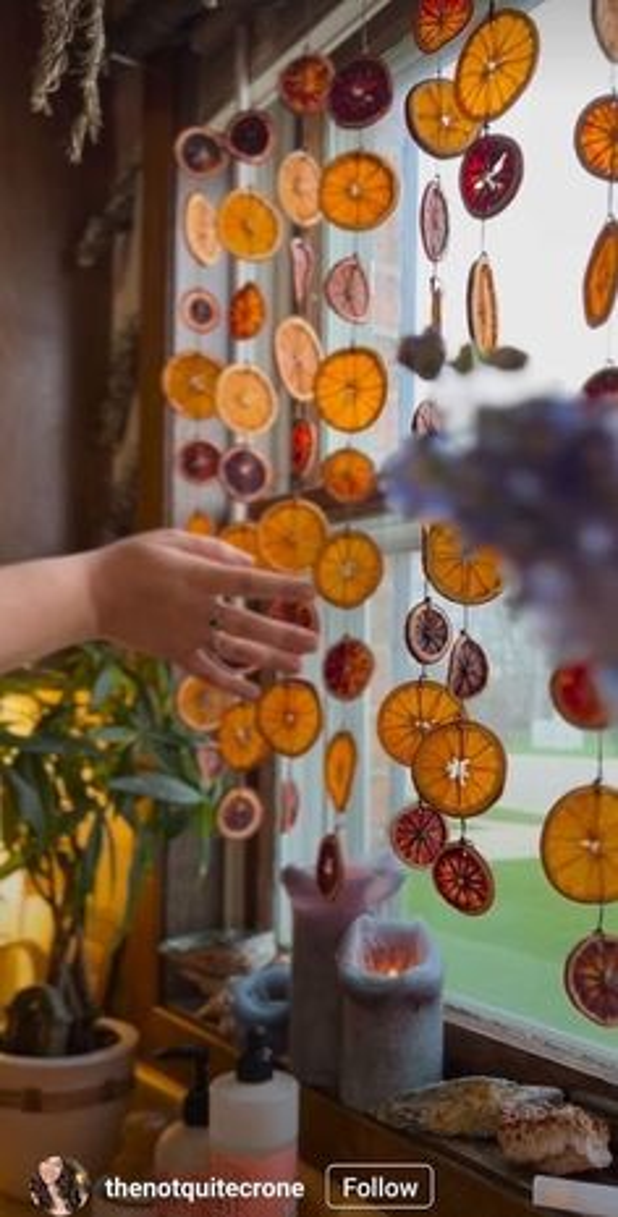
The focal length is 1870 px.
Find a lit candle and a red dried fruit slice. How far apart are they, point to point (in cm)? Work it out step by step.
Lit candle: at (388, 1011), depth ≈ 130.9 cm
Red dried fruit slice: at (490, 176), depth ≈ 117.4 cm
Offset across the image ≈ 55.6 cm
Depth offset = 130.9 - 117.4 = 13.5 cm
Total distance = √(offset across the image² + depth offset²) = √(55.6² + 13.5²) = 57.2 cm
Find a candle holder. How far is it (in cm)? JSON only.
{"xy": [323, 961], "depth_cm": 138.9}
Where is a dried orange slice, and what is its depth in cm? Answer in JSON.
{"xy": [496, 64], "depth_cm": 116.7}
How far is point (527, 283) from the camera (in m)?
1.281
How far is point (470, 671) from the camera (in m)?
1.180
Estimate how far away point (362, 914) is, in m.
1.374
